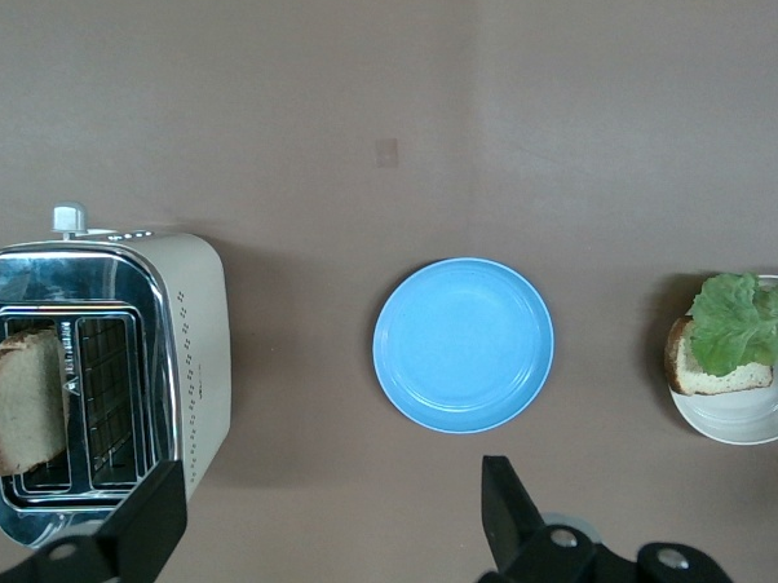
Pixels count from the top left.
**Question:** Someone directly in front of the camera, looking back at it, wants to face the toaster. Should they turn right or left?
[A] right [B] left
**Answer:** [A]

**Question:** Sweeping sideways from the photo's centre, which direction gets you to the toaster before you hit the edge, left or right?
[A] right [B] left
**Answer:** [B]

